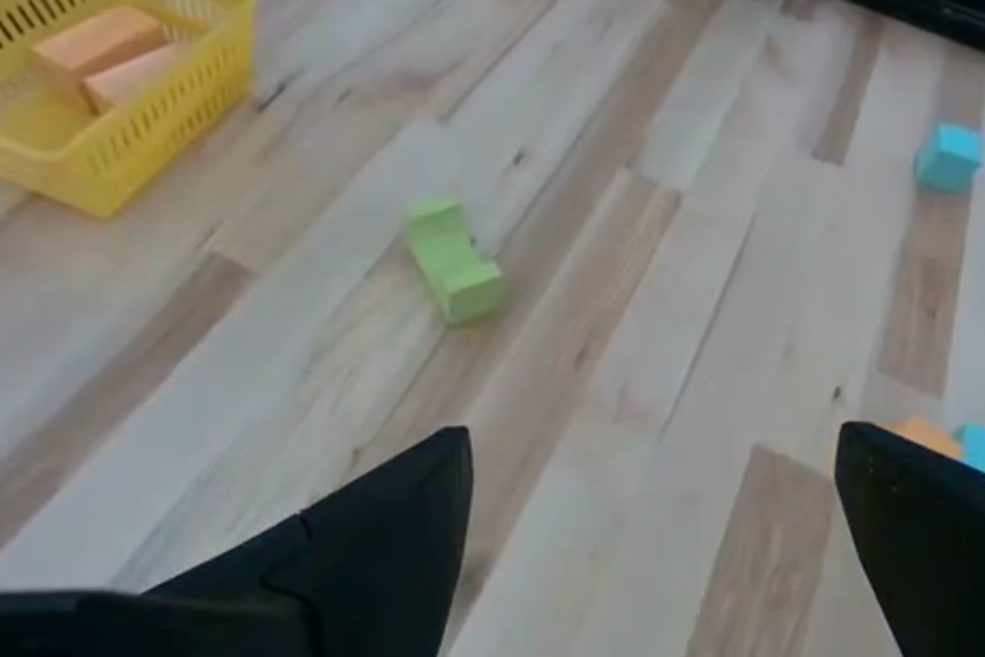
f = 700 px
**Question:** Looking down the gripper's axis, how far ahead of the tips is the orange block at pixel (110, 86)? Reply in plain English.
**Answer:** The fingertips would come level with the orange block at pixel (110, 86) after a forward move of 29.3 centimeters.

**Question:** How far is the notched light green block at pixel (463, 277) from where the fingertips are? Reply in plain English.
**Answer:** The Euclidean distance from the gripper fingertips to the notched light green block at pixel (463, 277) is 24.7 centimeters.

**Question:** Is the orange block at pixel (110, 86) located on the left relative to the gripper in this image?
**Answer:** Yes

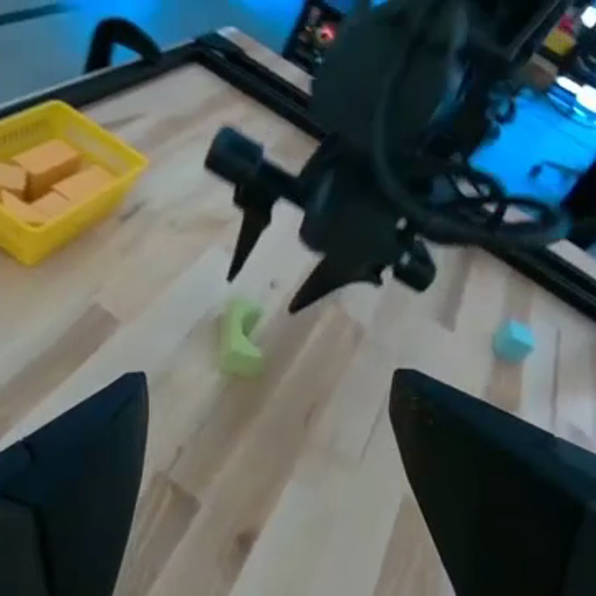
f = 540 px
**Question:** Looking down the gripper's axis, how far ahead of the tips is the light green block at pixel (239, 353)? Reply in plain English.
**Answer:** The fingertips would come level with the light green block at pixel (239, 353) after a forward move of 30.3 centimeters.

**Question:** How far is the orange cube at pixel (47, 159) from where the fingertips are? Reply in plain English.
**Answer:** The Euclidean distance from the gripper fingertips to the orange cube at pixel (47, 159) is 43.9 centimeters.

